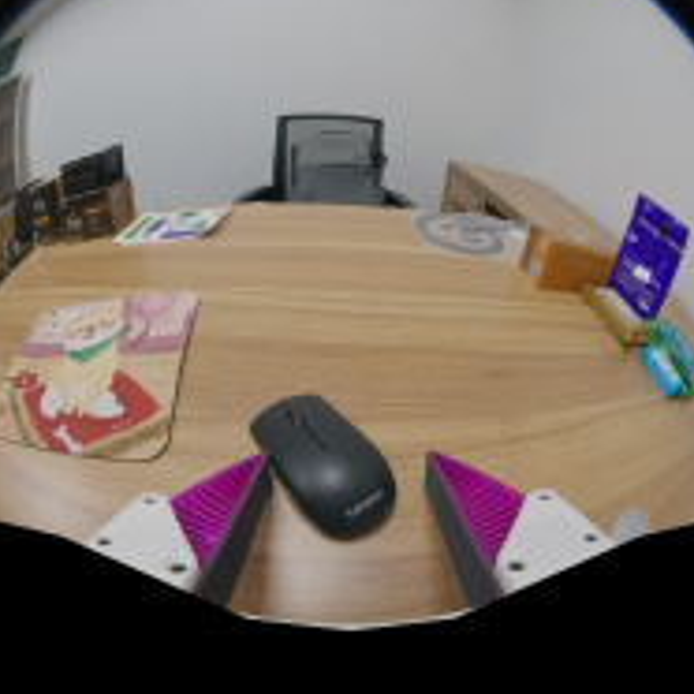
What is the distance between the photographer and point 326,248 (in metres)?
0.43

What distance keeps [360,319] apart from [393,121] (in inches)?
59.20

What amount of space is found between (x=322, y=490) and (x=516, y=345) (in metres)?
0.25

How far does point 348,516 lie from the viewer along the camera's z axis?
162mm

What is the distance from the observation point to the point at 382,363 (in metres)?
0.28

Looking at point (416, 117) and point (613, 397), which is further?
point (416, 117)

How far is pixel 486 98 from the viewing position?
120.4cm

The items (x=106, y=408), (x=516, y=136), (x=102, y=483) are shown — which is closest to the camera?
(x=102, y=483)

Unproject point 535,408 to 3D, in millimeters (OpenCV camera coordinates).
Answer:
(165, 56, 250)

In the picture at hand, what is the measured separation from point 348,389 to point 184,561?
0.20 metres

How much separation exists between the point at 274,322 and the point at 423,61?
5.385ft

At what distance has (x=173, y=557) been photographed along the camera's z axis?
0.07m

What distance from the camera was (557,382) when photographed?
27.4 centimetres

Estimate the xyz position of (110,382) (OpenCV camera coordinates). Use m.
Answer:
(-0.210, 0.034, 0.232)

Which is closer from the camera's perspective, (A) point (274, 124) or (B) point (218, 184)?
(A) point (274, 124)

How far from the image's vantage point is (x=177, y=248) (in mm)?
419

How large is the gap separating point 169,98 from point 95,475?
183.6 cm

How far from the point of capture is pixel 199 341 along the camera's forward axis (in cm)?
28.4

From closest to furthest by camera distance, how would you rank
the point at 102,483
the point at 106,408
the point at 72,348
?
1. the point at 102,483
2. the point at 106,408
3. the point at 72,348

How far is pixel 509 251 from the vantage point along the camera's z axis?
483mm

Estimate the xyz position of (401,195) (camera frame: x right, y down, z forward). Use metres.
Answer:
(0.198, -0.552, 1.096)

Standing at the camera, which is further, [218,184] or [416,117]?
[218,184]

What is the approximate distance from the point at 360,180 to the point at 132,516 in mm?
1146
